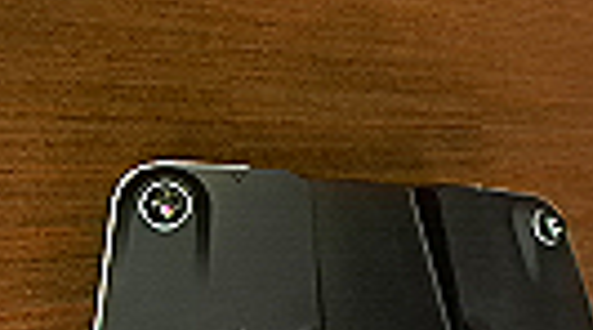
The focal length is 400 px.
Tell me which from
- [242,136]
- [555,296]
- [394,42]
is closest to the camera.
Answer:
[555,296]

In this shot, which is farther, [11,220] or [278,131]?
[278,131]

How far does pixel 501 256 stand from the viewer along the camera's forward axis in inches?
21.83

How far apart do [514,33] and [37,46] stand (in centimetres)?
105.5

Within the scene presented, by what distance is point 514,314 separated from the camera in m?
0.525

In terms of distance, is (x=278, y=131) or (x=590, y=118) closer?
(x=278, y=131)

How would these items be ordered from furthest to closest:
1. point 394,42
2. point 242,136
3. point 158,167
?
point 394,42 → point 242,136 → point 158,167

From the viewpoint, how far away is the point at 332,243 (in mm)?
524

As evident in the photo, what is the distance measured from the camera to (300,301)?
17.55 inches

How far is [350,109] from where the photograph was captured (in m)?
0.870

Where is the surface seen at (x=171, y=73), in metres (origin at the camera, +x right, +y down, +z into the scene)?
(-0.242, -0.177, 0.796)

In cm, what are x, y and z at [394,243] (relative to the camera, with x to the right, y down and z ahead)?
(13.6, 10.8, 55.4)

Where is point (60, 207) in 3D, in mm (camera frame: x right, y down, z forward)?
(-388, 70, 668)

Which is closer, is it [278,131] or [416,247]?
[416,247]

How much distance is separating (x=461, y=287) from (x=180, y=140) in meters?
0.538

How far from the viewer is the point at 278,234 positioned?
1.548ft

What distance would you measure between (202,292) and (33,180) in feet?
1.408

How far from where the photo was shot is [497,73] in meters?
0.980

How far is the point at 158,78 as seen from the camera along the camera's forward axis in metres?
0.787

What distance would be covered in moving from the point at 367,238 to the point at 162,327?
278mm

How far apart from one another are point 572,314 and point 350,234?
341mm

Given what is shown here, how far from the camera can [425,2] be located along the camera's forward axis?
0.971m

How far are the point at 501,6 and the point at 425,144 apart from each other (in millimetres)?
436
